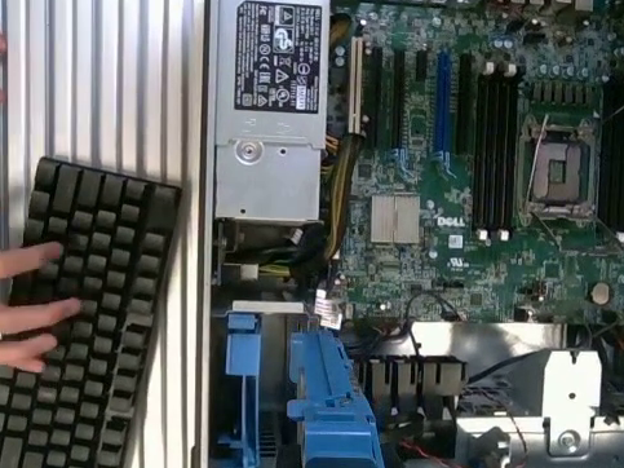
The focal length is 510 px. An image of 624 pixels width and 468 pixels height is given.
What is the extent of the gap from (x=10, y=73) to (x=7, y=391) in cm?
28.3

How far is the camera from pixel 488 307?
1.579 ft

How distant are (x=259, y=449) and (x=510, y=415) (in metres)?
0.203

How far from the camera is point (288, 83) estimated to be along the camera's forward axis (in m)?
0.312

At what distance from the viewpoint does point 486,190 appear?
1.571 ft

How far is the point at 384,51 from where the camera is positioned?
1.551 feet

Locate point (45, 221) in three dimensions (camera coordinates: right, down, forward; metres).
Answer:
(-0.228, -0.010, 0.427)

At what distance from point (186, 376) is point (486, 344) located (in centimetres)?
28.8

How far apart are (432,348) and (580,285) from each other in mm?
158

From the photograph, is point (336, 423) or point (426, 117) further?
point (426, 117)

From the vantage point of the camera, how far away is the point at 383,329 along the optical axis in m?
0.471

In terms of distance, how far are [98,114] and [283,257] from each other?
0.741ft

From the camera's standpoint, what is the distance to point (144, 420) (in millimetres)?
461

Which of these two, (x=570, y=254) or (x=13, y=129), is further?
(x=570, y=254)

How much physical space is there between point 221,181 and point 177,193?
15.0 cm

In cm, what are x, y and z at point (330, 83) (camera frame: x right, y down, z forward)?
(1.6, -13.4, 46.4)

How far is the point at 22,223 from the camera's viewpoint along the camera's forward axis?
45.5 centimetres

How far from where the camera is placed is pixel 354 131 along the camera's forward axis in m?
0.455

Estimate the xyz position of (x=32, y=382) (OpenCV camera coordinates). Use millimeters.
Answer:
(-241, 127, 421)

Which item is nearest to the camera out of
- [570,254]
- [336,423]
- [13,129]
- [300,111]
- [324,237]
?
[336,423]

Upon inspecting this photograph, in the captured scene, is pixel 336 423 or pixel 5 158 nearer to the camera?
pixel 336 423

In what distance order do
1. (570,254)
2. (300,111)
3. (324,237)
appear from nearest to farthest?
(300,111) → (324,237) → (570,254)

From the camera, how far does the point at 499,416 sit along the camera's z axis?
40.0 cm
